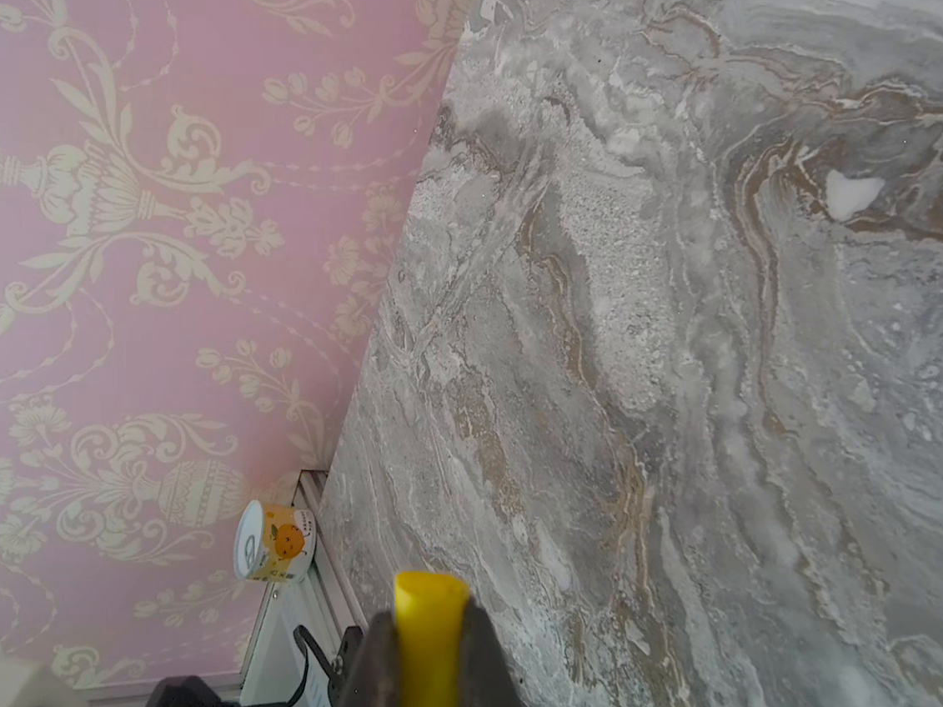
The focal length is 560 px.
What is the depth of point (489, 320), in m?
0.413
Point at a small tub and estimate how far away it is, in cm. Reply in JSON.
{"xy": [273, 540], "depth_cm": 58.0}
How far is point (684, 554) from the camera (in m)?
0.256
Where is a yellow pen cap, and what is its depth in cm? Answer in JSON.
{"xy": [429, 666], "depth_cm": 8.7}
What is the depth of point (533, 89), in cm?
41.6
